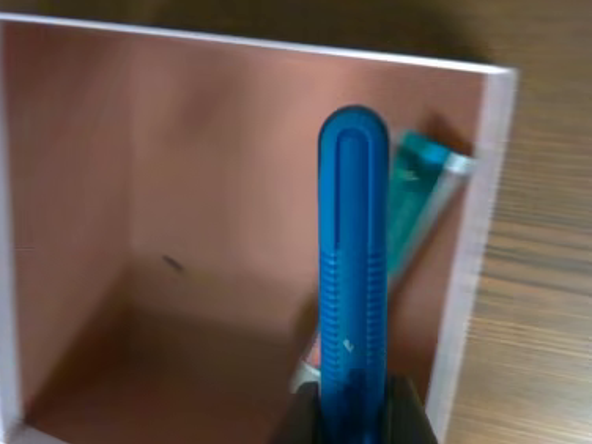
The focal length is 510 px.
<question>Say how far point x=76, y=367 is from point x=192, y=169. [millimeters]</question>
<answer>about 124 millimeters</answer>
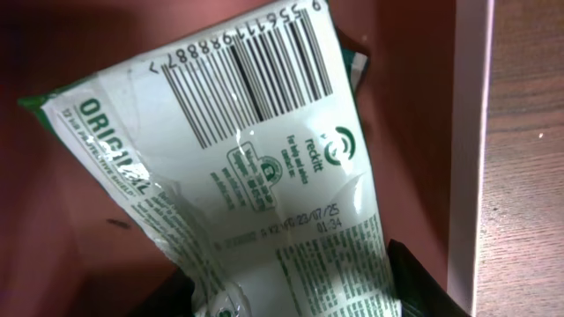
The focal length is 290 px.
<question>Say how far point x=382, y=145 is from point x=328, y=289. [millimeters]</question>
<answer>about 115 millimeters</answer>
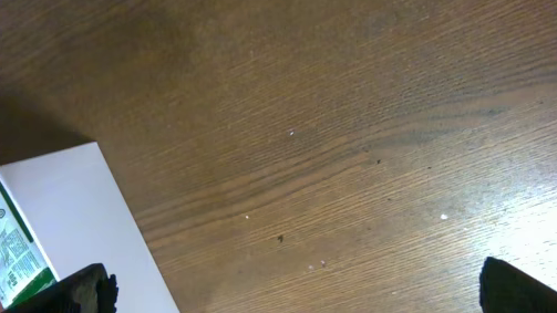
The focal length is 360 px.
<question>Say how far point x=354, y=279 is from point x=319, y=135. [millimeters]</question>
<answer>about 120 millimeters</answer>
